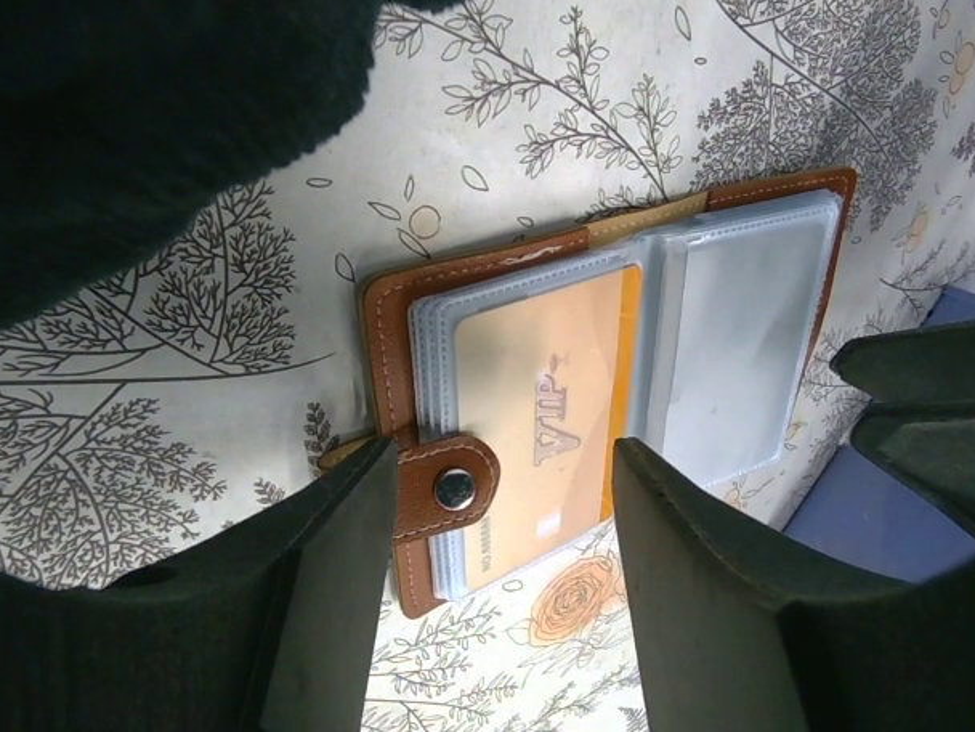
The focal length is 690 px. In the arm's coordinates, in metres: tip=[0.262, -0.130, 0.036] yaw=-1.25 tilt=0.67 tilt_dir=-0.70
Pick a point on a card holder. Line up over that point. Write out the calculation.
Card holder: pixel (445, 506)
Going straight down, the gripper lands at: (473, 409)
Error right in the image ≈ -0.012 m
Error up in the image ≈ -0.018 m
Image right, in the arm's axes = (cos(yaw), sin(yaw)) = (cos(-1.25), sin(-1.25)) = (0.315, -0.949)
Image up, in the arm's axes = (-sin(yaw), cos(yaw)) = (0.949, 0.315)
Move = error right × image right + error up × image up = -0.012 × (0.315, -0.949) + (-0.018) × (0.949, 0.315) = (-0.021, 0.006) m
New position = tip + move = (0.262, -0.130) + (-0.021, 0.006) = (0.241, -0.124) m
Distance to move = √((-0.021)² + 0.006²) = 0.022 m
Lined up before moving (within 0.02 m)? 0.022 ≥ 0.02, so no
